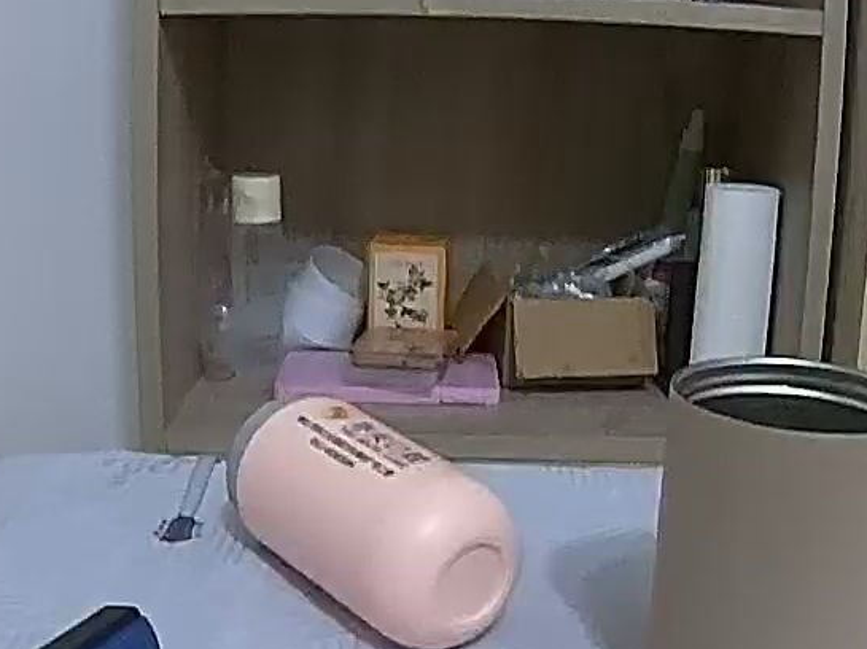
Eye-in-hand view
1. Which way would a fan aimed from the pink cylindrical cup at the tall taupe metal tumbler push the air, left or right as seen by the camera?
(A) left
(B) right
(B) right
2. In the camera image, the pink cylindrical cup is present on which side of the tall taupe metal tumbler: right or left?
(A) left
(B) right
(A) left
